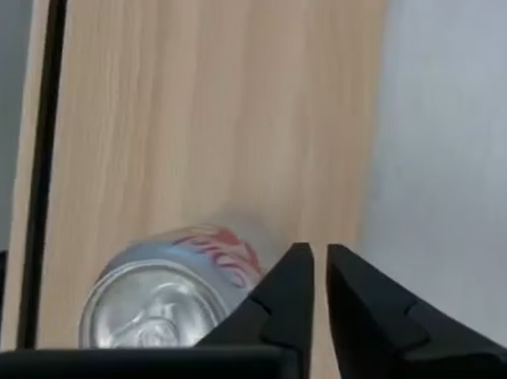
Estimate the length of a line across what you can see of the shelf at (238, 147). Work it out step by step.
Physical size: about 19.5 cm
Edge pixels: (56, 131), (368, 160)
Size in pixels = sqrt((368 - 56)^2 + (160 - 131)^2) = 313 px
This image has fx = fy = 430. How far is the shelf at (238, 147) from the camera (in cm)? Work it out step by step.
Distance from the camera = focal length * physical size / size in pixels = 430 * 19.5 / 313 = 26.8 cm
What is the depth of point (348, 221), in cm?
25.0
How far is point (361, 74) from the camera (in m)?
0.24
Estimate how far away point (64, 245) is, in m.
0.28
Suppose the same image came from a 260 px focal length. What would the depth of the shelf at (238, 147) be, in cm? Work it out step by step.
Distance from the camera = focal length * physical size / size in pixels = 260 * 19.5 / 313 = 16.2 cm
